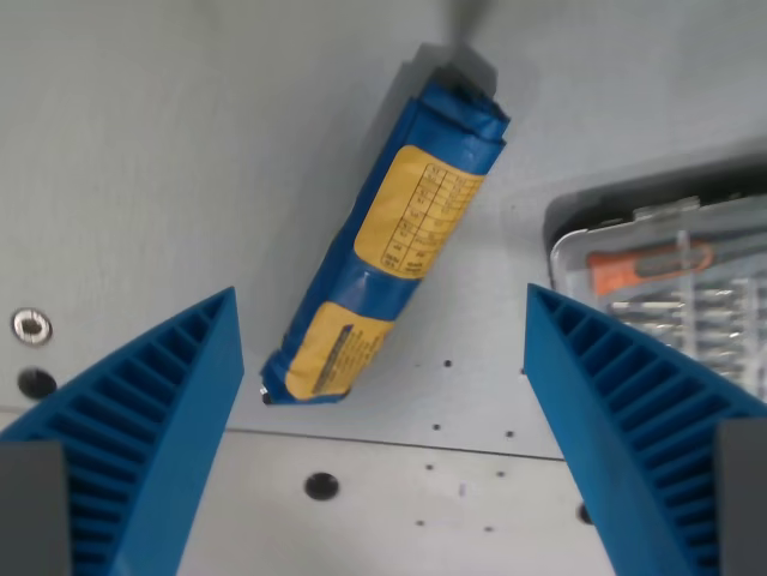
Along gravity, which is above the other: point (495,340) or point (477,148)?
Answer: point (477,148)
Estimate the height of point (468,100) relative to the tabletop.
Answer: around 20mm
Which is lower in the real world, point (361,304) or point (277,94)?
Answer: point (277,94)
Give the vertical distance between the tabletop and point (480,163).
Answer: around 28mm
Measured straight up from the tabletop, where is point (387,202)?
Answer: around 26mm
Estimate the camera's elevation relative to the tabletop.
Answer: around 285mm
